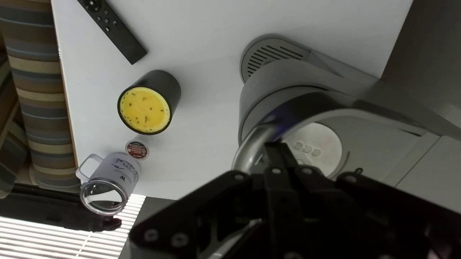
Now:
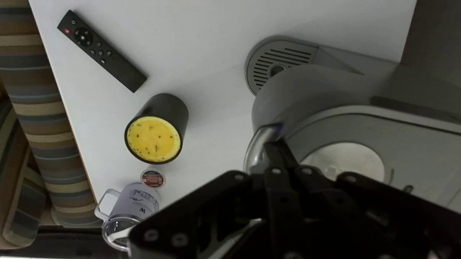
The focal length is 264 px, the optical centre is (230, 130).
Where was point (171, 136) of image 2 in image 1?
[162, 110]
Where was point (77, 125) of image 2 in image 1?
[71, 87]
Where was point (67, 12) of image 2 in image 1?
out of view
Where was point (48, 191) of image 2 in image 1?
[30, 149]
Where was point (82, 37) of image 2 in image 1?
[91, 2]
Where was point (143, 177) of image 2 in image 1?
[128, 146]
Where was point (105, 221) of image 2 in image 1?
[84, 183]
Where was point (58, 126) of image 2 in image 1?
[50, 85]
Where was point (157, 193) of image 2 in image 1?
[138, 165]
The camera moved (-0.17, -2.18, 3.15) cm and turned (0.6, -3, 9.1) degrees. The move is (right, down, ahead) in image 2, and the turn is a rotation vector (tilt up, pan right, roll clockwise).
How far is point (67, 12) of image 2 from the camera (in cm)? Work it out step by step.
Match in image 1: out of view, so can't triangulate
Depth ≈ 40.9 cm
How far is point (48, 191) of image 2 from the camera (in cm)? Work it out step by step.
Match in image 1: (30, 149)
Lens distortion: small
Without the rotation = (30, 149) rotated by (-0.6, 3, -9.1) degrees = (56, 180)
Parallax in y = 180 - 191 = -11 px
Pixels from centre = 180 - 130 = 50 px
Depth = (focal length × move down - pixels from centre × move ahead) / parallax = (264 × (-2.18) - 50 × 3.15) / (-11) = (-575.52 - 157.5) / (-11) = -733.02 / (-11) = 66.6 cm
